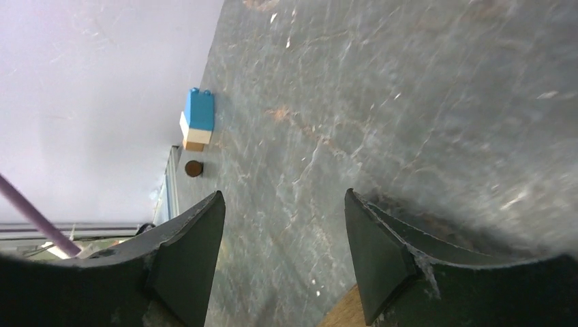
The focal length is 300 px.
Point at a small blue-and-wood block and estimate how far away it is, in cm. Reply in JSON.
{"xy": [199, 108], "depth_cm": 39.2}
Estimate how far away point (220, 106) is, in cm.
37.7
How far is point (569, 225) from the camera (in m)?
0.083
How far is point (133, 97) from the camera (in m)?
0.537
